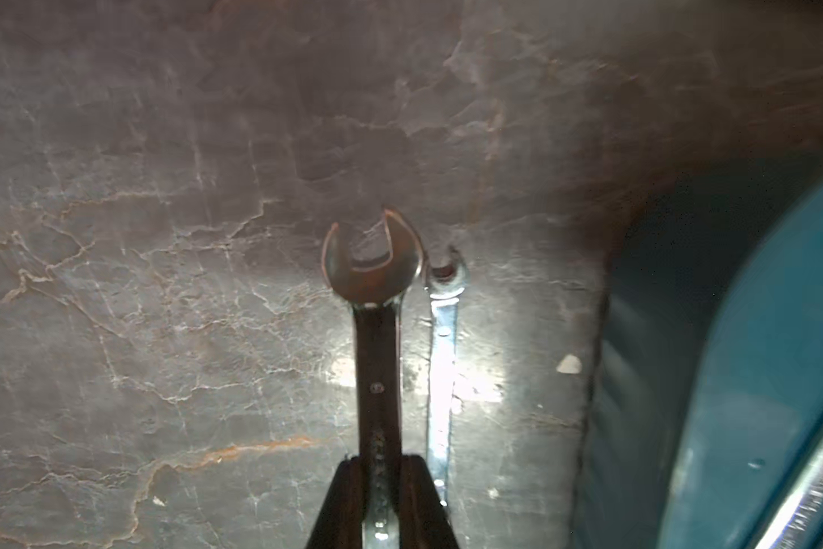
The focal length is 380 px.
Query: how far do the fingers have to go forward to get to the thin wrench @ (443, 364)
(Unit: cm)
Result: 6
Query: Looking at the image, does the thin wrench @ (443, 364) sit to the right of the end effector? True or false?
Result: true
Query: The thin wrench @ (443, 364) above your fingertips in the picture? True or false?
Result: true
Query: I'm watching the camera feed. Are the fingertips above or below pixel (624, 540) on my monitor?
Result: above
